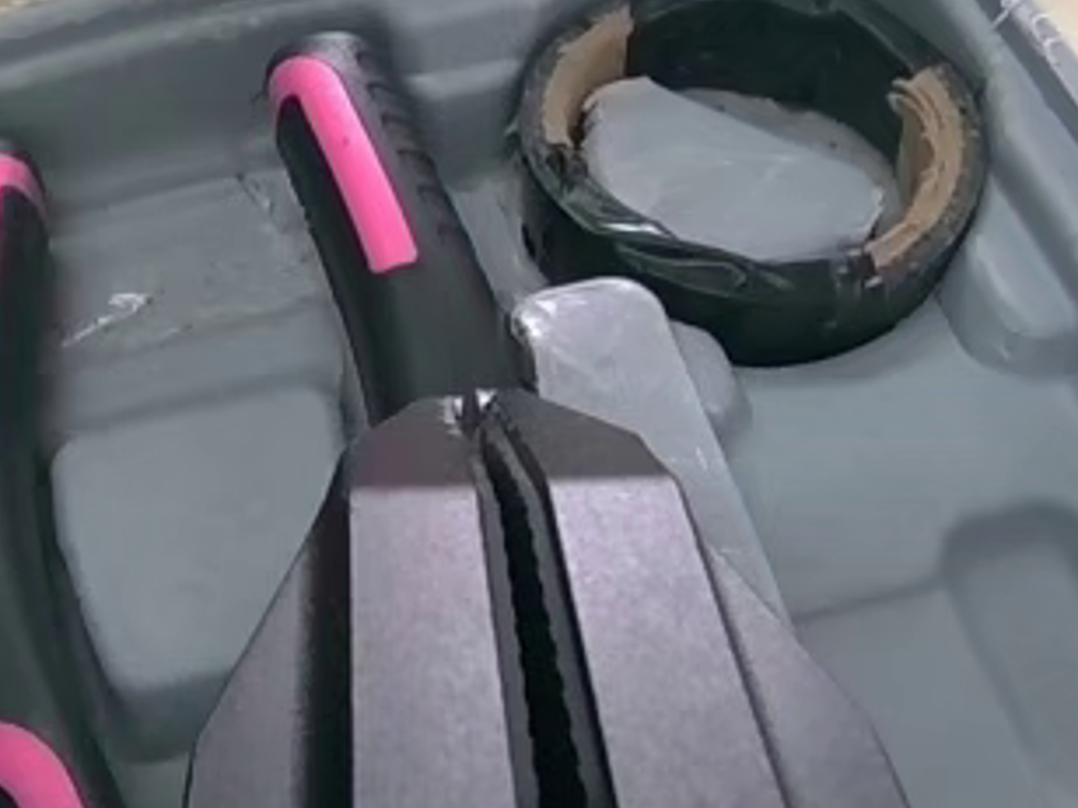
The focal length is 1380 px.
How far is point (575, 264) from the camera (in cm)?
13.5
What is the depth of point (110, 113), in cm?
14.6
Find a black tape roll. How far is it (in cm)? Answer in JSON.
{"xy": [789, 36], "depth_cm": 14.6}
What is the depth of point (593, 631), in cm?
6.6
